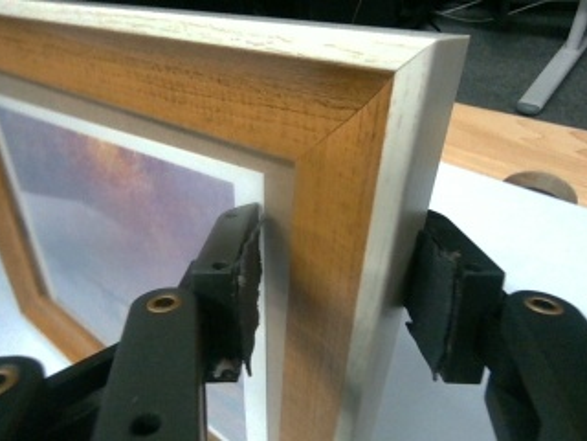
Need to know the nearer one: the surface at (195, 271) or the surface at (490, 92).
=> Looks like the surface at (195, 271).
